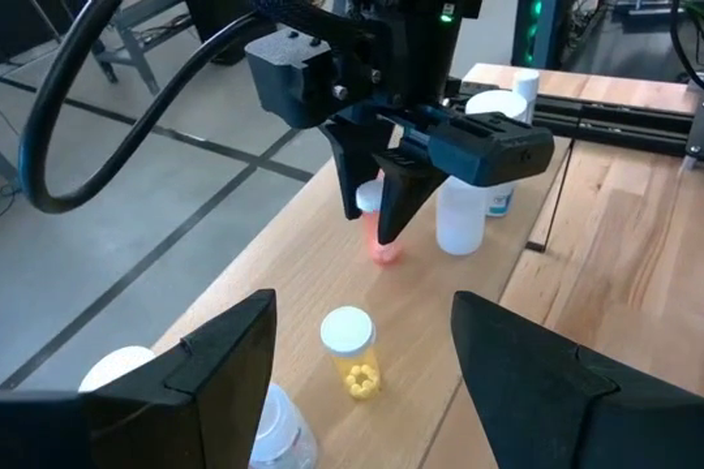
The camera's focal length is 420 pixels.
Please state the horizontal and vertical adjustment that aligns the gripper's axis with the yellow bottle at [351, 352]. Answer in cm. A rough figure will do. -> 0 cm to the left, 7 cm down
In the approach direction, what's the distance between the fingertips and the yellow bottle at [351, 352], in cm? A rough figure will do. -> 8 cm
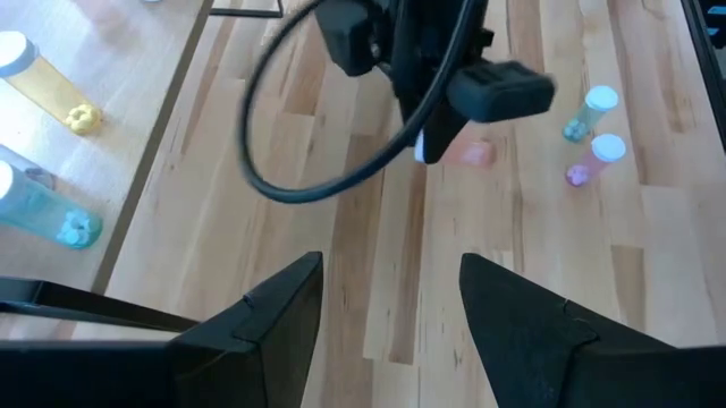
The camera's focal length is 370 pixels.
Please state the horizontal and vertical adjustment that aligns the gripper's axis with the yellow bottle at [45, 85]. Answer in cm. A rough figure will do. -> 19 cm to the left, 5 cm up
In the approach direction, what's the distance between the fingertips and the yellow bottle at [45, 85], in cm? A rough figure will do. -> 12 cm
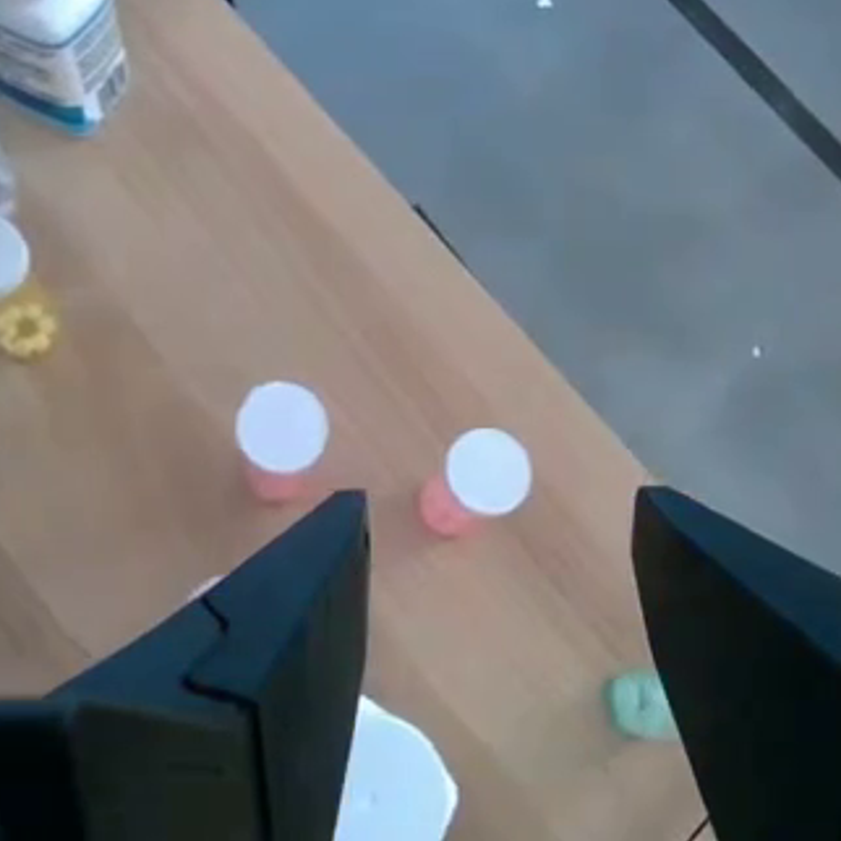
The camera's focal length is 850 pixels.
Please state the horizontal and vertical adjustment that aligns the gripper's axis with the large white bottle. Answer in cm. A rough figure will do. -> 14 cm to the left, 7 cm up
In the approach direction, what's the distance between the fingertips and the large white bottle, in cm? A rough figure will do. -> 20 cm
